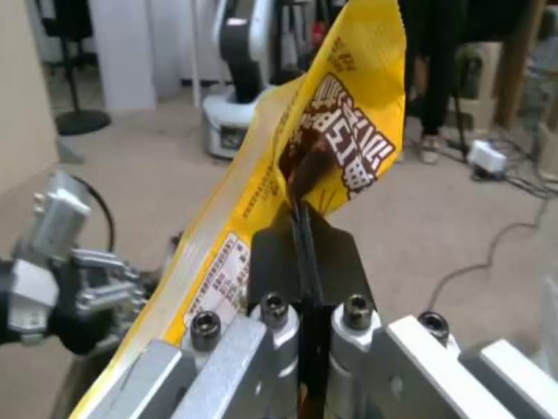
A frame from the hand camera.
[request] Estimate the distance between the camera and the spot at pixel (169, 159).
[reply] 5.7 ft
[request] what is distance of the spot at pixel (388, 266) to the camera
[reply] 3.7 ft
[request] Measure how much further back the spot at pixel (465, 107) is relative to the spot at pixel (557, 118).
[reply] 1.3 ft
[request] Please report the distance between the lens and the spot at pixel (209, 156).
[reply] 5.8 ft
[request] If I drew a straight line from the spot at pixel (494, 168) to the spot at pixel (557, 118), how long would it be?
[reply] 1.5 ft
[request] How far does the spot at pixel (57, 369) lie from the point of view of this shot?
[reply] 2.6 ft
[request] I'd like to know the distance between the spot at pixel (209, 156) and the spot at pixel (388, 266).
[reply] 3.4 ft
